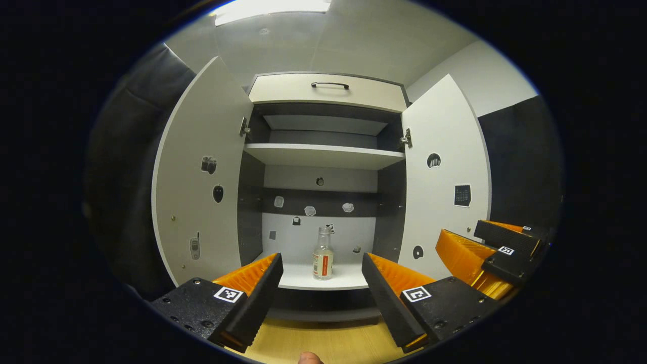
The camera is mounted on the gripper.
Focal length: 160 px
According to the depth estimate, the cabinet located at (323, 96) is 41.0 cm from the camera.
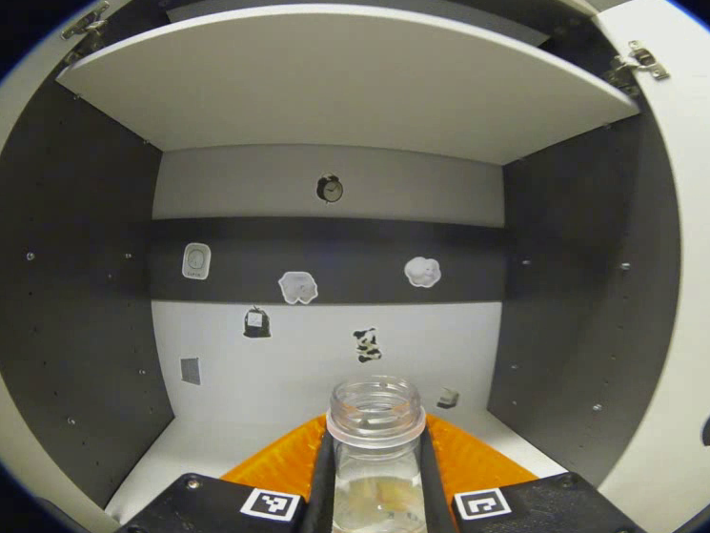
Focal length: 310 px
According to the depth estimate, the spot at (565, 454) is 20.8 cm from the camera.
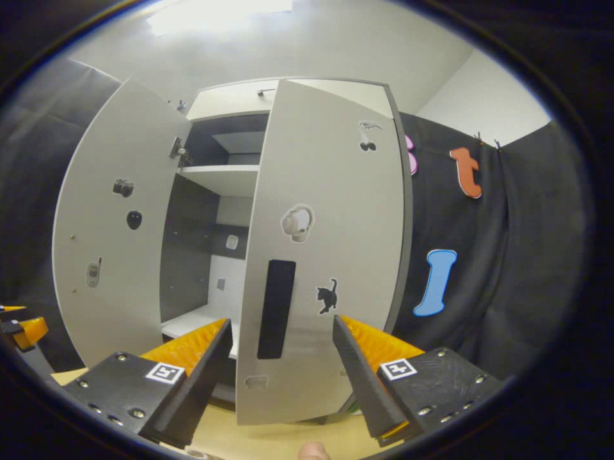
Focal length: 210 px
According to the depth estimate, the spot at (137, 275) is 27.9 cm from the camera.
